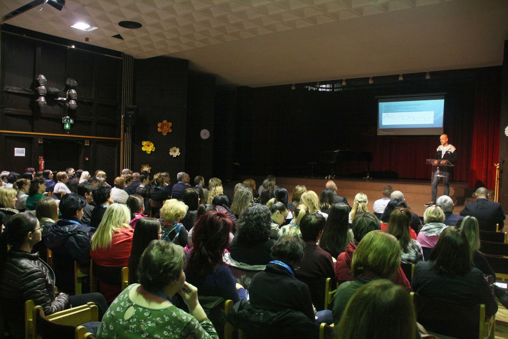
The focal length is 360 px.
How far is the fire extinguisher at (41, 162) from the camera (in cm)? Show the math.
Endpoints: (41, 155), (41, 171)
True span: about 36.7 cm
Span in the image = 171 - 155 = 16 px
Distance = focal length * true span / span in the image = 360 * 36.7 / 16 = 825.8 cm
